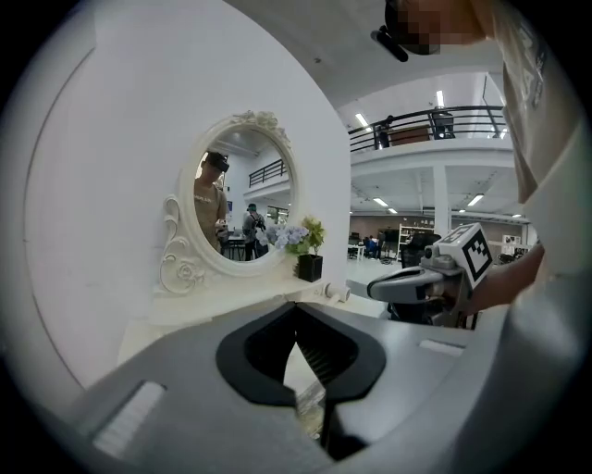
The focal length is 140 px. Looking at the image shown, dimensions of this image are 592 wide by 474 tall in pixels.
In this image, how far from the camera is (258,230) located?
0.600 meters

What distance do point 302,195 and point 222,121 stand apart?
491 millimetres

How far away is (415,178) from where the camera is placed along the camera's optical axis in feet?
8.283

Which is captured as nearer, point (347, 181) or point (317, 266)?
point (317, 266)

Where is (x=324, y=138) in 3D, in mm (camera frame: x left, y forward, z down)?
(-196, 853, -672)

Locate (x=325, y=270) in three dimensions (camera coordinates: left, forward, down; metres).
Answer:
(-0.196, 0.916, 0.247)

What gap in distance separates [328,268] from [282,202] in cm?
57.0

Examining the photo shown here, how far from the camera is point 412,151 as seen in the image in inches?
79.74

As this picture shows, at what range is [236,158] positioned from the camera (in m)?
0.497

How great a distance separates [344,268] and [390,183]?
11.369 ft

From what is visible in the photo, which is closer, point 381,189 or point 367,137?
point 367,137

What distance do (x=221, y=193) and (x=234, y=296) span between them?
38.0cm

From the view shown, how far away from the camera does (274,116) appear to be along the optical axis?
518 mm

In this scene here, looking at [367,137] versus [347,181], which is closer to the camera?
[347,181]

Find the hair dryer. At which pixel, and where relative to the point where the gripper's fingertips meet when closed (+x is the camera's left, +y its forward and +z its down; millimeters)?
(334, 293), offset (-185, 551, 243)

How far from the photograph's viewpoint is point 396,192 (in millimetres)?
3797

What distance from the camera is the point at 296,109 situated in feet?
2.142

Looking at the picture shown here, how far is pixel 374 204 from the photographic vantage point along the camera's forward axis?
16.186 ft
